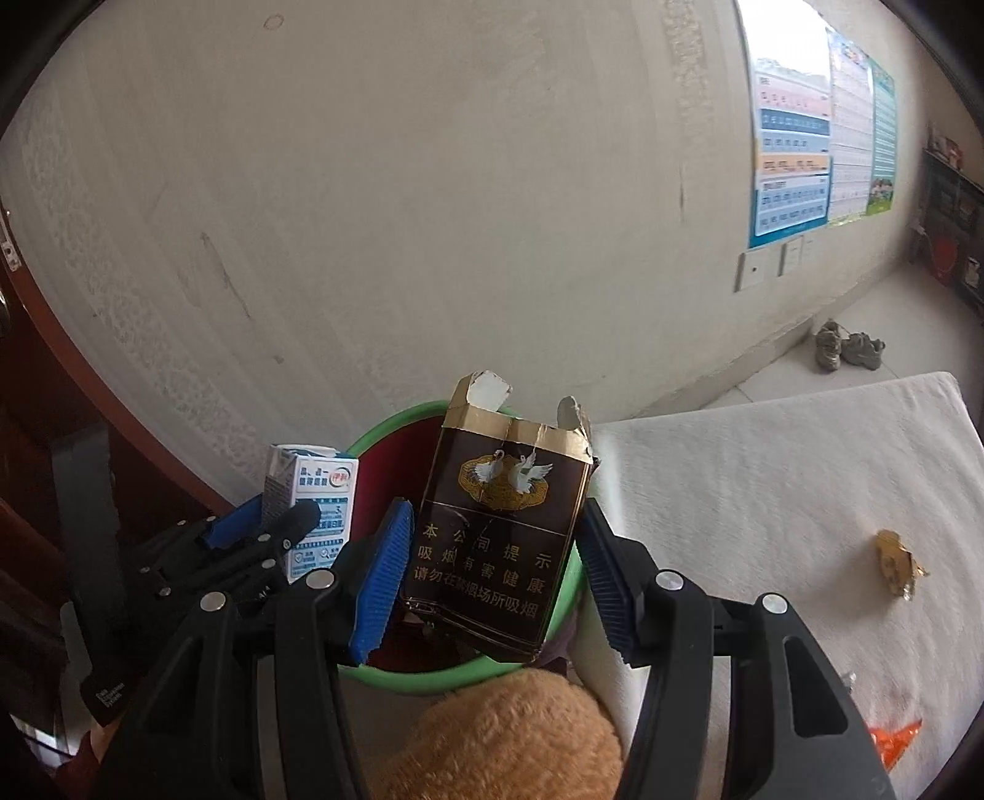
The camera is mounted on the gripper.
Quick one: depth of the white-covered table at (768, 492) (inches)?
9.2in.
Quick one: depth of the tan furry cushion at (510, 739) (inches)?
5.0in.
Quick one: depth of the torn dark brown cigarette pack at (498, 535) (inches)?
4.0in.
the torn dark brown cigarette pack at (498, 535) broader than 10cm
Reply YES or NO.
NO.
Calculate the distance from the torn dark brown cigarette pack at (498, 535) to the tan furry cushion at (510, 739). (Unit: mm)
117mm.
